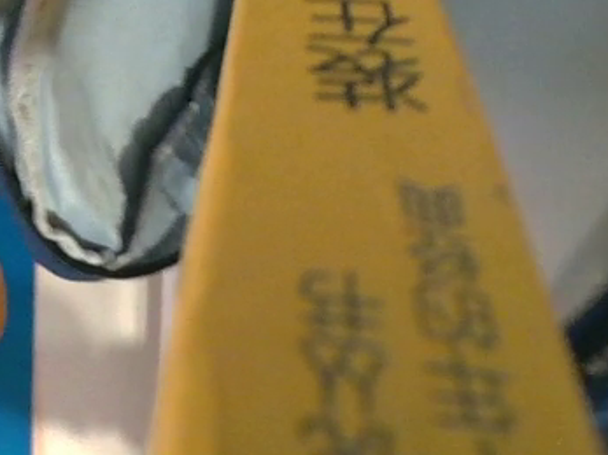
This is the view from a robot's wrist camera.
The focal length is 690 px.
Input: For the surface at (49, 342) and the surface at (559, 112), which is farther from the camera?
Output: The surface at (49, 342)
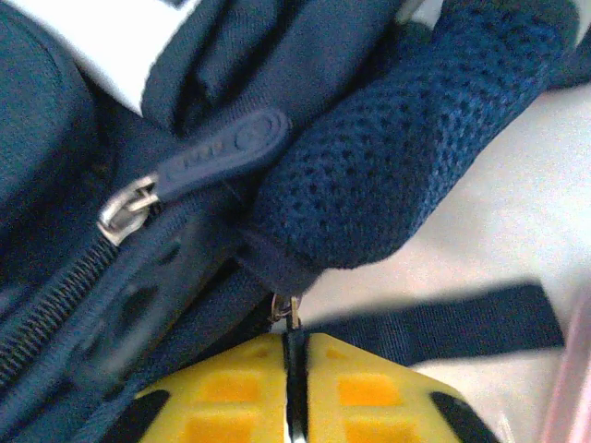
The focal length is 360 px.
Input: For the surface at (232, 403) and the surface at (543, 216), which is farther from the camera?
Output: The surface at (543, 216)
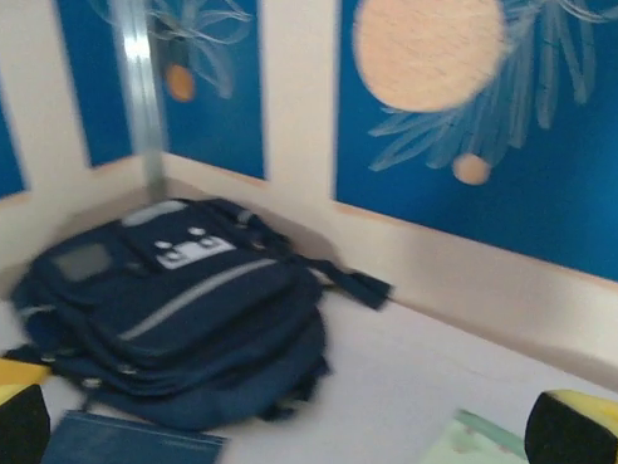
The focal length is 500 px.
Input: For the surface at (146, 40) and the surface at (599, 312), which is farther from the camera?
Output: The surface at (146, 40)
